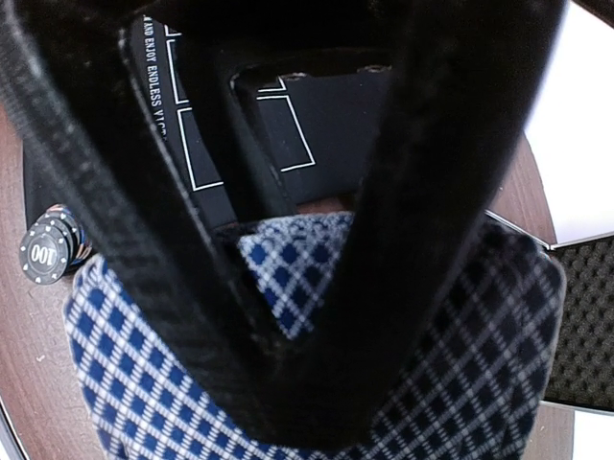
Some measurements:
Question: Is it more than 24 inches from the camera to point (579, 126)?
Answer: No.

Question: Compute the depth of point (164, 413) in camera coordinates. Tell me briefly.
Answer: 1.8 inches or so.

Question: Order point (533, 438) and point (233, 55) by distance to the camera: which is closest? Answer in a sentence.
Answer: Point (233, 55) is nearer the lens.

